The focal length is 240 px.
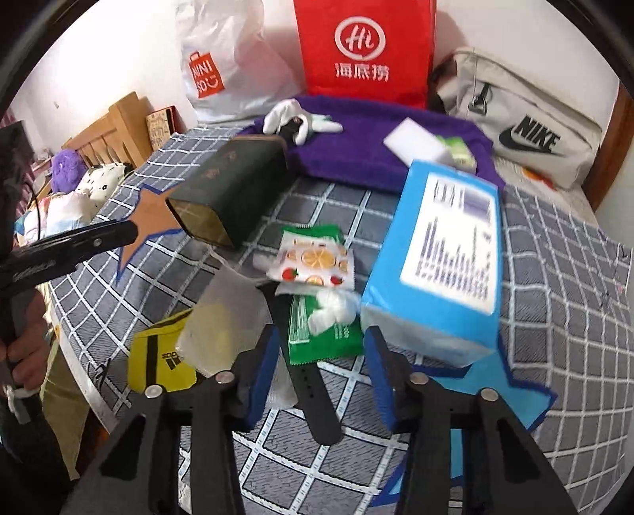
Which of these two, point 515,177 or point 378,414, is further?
point 515,177

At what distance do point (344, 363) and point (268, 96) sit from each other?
1.493ft

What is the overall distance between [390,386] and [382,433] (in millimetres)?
95

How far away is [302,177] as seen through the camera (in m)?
0.278

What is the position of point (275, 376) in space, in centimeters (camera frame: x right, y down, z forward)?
(-3.4, 7.8, 16.2)

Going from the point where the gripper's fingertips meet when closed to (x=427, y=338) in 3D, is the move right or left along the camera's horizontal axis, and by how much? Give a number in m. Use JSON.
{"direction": "right", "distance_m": 0.062}

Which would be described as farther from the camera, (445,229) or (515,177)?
(515,177)

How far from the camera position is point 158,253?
23.5 centimetres

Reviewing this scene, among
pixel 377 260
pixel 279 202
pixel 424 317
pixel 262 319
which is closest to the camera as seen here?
pixel 424 317

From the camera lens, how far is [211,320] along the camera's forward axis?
0.469ft

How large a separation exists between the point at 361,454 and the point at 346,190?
0.819 feet

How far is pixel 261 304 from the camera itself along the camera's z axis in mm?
193

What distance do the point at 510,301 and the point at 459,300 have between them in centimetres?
10.7

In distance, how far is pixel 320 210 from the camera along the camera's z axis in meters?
0.247

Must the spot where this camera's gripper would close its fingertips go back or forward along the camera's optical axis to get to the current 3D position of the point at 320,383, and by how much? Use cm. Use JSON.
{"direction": "forward", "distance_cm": 2.8}

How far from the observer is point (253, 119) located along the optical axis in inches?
15.78

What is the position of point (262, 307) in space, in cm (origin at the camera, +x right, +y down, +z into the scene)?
(-4.8, 3.0, 19.2)

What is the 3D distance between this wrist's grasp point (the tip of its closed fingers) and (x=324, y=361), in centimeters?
4.6

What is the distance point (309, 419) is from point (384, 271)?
0.364 ft

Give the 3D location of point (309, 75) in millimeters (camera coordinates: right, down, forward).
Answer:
(-24, -365, 350)

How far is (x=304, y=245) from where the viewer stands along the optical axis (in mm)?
202

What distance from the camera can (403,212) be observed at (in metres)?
0.164

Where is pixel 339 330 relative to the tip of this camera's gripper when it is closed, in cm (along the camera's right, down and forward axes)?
(1.1, 0.8, 4.3)

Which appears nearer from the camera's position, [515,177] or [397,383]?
[397,383]

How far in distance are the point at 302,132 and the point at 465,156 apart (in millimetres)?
228

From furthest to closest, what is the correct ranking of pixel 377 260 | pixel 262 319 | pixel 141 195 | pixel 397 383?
pixel 141 195
pixel 262 319
pixel 377 260
pixel 397 383

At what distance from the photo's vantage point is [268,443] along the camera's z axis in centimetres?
13.6
